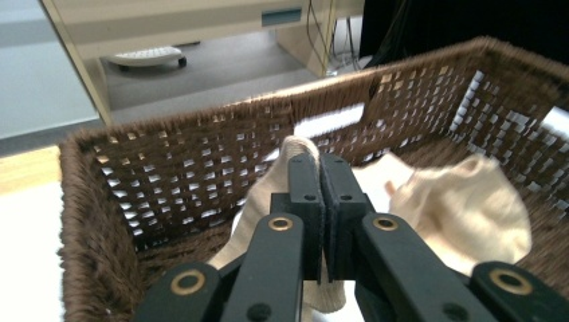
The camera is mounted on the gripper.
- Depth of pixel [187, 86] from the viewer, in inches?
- About 64.8in.
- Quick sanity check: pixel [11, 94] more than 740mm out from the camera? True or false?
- True.
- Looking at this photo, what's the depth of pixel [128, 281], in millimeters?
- About 170mm.
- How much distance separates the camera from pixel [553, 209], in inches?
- About 11.1in.
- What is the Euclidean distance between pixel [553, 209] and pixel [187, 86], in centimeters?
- About 165.8cm.
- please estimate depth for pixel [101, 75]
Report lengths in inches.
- About 60.7in.
